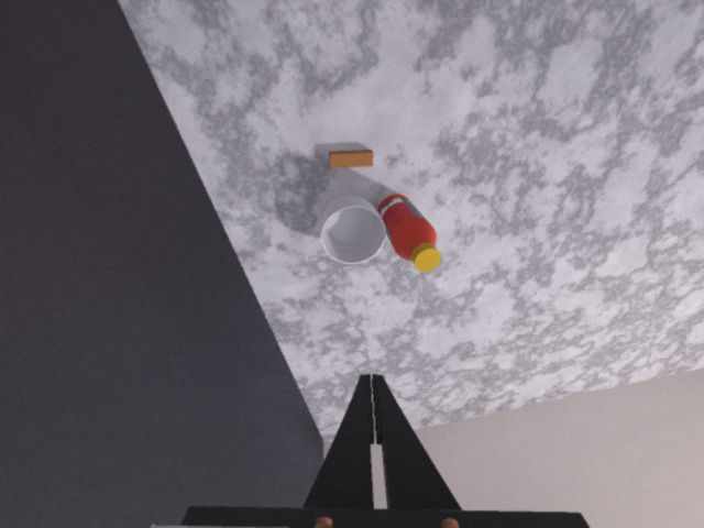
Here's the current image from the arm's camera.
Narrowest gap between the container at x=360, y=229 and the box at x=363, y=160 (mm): 39
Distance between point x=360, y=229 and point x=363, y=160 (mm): 107
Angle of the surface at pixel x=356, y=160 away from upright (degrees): 90
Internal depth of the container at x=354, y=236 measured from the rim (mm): 55
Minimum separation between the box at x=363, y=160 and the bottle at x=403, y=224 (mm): 56
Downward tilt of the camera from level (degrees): 56
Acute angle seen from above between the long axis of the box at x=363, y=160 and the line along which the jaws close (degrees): 2
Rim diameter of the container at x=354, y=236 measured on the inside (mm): 83
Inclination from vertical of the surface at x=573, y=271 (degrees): 90
